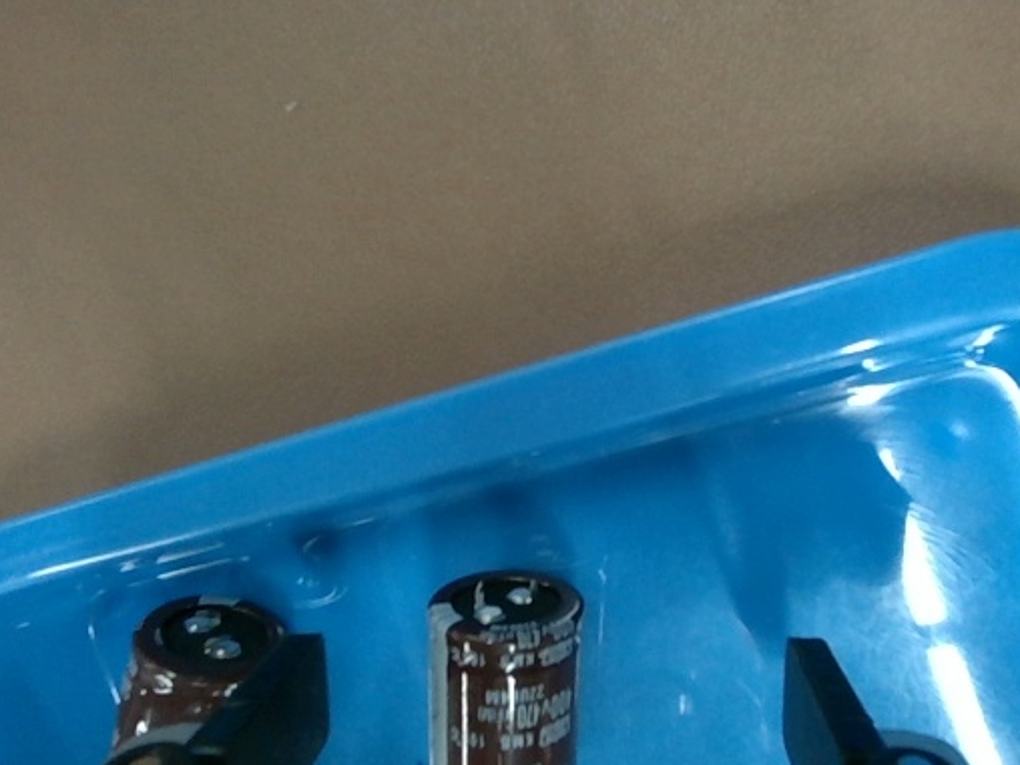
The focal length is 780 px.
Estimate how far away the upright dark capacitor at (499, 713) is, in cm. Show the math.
Physical span ≈ 2.7 cm
Edges: (430, 713), (577, 713)
Apparent span = 577 - 430 = 147 px
Distance from the camera = focal length · physical span / apparent span = 780 · 2.7 / 147 = 14.3 cm
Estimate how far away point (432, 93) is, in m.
0.15
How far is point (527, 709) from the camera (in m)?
0.14
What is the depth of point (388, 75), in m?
0.15
